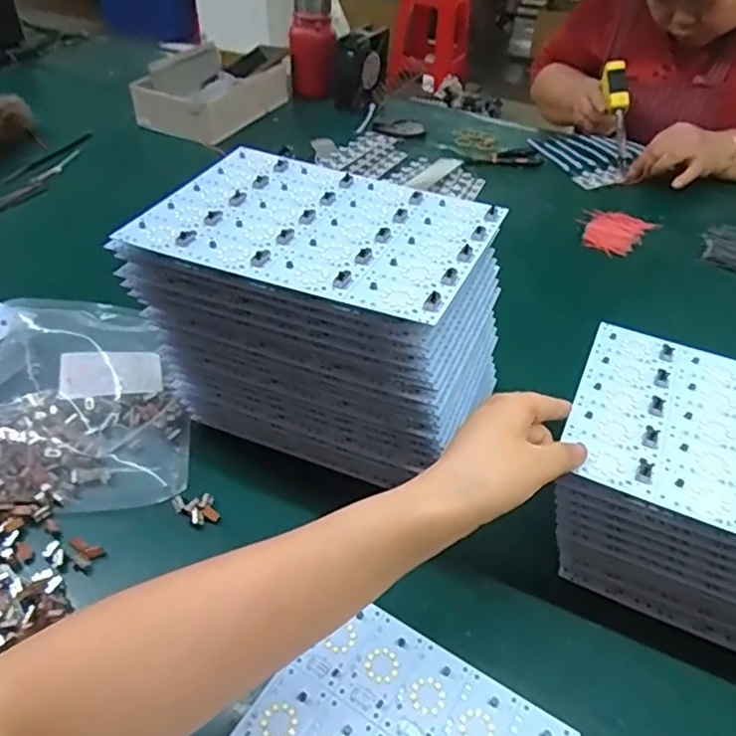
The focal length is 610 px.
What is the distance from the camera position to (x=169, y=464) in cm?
50.8

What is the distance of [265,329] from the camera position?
0.426m

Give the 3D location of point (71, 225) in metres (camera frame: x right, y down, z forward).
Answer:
(-0.417, -0.201, 0.856)

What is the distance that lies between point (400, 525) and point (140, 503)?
263mm

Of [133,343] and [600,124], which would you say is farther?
[600,124]

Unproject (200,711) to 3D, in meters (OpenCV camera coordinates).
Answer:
(-0.078, 0.159, 0.283)

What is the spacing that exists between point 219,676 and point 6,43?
1.426 metres

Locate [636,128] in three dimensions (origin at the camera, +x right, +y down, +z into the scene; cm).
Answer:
(45.7, -40.8, 103.9)

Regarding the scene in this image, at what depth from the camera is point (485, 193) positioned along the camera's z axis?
2.883 ft

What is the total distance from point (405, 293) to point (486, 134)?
74.3 cm

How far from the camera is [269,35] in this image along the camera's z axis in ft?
7.925

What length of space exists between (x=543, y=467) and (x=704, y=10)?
877 mm

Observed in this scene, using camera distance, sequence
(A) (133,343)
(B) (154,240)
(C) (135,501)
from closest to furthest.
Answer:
(B) (154,240) → (C) (135,501) → (A) (133,343)

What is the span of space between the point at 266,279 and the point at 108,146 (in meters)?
0.655

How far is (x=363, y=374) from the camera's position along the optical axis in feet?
1.357

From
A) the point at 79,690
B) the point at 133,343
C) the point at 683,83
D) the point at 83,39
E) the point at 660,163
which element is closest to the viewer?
the point at 79,690

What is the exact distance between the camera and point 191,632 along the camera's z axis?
269 mm

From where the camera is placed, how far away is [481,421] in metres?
0.345

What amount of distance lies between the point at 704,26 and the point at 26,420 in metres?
1.040

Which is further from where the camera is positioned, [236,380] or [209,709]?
[236,380]

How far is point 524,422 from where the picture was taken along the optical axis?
35.3 cm

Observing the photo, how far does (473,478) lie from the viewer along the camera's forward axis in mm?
314

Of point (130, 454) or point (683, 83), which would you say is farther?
point (683, 83)
